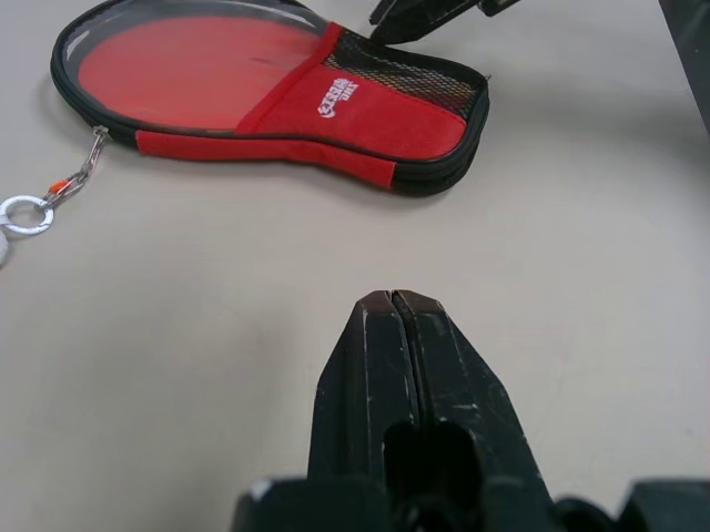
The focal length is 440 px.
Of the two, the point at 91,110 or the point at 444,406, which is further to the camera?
the point at 91,110

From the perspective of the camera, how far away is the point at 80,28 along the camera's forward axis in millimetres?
260

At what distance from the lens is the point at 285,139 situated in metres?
0.223

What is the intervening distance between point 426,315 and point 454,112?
19.7cm

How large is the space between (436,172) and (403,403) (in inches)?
6.89

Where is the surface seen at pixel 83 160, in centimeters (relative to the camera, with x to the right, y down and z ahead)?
(-14.0, -5.4, 22.1)

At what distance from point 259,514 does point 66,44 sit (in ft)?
0.989

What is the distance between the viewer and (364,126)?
0.232 meters

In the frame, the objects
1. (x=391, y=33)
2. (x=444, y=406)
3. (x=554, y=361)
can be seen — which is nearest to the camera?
(x=444, y=406)

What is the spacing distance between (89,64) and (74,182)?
0.274ft

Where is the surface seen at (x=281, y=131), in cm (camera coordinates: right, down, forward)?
(-4.1, -6.9, 22.7)

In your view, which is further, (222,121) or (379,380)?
(222,121)

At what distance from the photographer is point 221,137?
22.0 cm

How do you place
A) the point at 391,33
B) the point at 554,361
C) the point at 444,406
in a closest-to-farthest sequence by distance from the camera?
1. the point at 444,406
2. the point at 554,361
3. the point at 391,33

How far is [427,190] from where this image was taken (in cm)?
22.7

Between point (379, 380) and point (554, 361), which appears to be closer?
point (379, 380)

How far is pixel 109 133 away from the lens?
0.224 m

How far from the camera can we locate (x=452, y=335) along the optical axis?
73mm

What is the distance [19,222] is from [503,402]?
0.736 feet

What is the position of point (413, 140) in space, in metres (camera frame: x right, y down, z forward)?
(0.027, -0.065, 0.228)

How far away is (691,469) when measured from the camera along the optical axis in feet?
0.555

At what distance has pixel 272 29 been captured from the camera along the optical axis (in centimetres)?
29.4

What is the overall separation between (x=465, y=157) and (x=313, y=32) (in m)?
0.148
